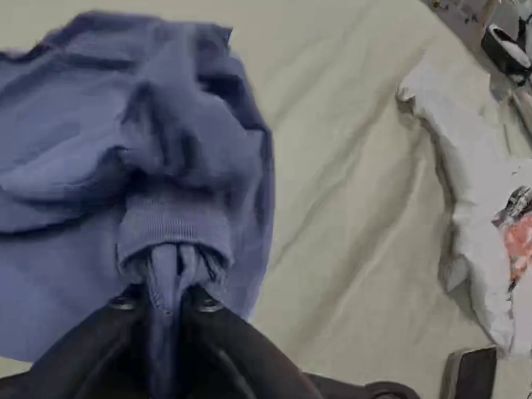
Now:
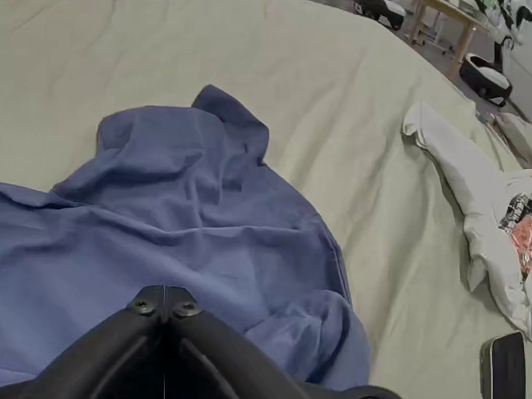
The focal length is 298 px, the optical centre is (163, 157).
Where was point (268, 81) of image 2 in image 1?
[251, 29]
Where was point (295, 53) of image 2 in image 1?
[290, 1]
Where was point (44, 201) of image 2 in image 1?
moved
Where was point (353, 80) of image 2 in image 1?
[351, 34]
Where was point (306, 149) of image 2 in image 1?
[280, 105]
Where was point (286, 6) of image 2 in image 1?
out of view
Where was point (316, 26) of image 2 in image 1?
out of view
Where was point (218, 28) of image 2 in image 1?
out of view
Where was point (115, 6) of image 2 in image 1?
out of view
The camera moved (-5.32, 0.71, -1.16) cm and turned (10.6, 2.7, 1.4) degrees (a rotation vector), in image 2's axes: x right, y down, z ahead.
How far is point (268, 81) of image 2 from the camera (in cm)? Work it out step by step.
Same point in image 1: (251, 29)
Lens distortion: too large to triangulate
Depth ~ 38.8 cm
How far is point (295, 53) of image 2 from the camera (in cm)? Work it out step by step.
Same point in image 1: (290, 1)
Lens distortion: too large to triangulate
Depth ~ 46.4 cm
